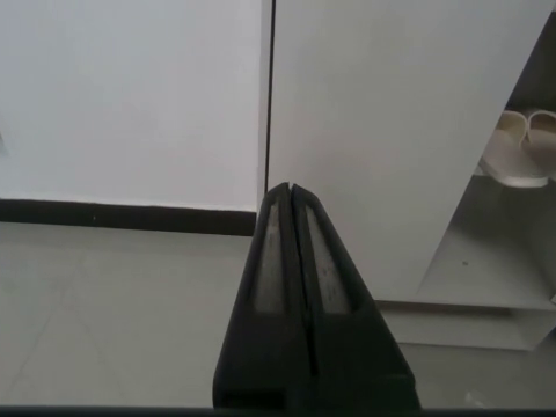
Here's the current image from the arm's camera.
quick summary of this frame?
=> A dark gripper points at a white cabinet by a wall, with a pair of pale slippers on an open shelf at the right.
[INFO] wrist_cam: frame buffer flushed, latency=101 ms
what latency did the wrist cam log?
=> It logged 101 ms.
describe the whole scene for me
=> The view looks past a black gripper, with its fingers together, toward a pale floor and a white wall with a dark baseboard. A white cabinet stands beside the wall. Its open side on the right holds a pair of light slippers on a shelf.
So how far away from us is the beige slippers at (539, 146) in this picture? Answer in millimetres. Answer in JSON.
=> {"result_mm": 501}
